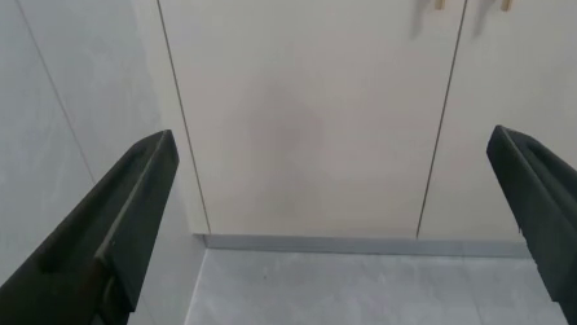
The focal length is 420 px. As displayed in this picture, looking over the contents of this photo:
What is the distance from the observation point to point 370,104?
600 mm

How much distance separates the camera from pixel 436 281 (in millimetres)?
823

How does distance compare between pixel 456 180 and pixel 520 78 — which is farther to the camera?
pixel 456 180

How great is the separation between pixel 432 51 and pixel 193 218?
18.88 inches

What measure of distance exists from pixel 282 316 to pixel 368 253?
0.22 m

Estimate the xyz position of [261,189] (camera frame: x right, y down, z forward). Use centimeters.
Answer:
(-4.3, 4.5, 71.1)

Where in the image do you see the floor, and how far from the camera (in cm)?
[343, 310], 79.2 cm

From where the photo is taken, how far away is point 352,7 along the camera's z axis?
1.698 feet

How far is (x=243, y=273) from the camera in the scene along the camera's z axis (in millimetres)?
848

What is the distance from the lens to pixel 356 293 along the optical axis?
0.81m

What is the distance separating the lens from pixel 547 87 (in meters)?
0.57

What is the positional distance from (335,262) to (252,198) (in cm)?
25.2

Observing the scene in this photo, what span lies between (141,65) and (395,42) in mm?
333

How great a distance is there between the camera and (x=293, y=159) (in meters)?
0.67

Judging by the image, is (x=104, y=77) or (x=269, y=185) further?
(x=269, y=185)

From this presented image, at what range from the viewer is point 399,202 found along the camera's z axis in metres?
0.72

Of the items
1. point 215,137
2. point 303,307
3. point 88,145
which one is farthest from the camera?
point 303,307

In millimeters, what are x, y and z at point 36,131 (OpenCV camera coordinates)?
(-216, -27, 372)
